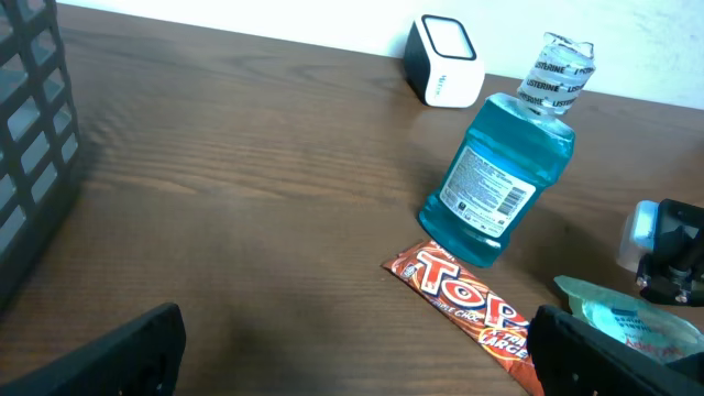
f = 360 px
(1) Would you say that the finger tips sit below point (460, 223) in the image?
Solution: Yep.
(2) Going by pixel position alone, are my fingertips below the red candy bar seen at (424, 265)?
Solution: Yep.
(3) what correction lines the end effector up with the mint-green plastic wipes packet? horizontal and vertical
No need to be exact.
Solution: Right: 9in, then down: 5in.
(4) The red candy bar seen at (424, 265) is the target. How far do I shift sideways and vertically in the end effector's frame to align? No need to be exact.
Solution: Right: 2in, then down: 4in.
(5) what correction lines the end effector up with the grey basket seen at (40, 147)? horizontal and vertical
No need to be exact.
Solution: Left: 7in, then up: 0in.
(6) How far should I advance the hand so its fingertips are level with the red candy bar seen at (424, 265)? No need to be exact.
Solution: 6in.
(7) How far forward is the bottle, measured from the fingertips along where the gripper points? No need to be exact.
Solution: 6in.
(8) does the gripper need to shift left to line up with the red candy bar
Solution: Nope.
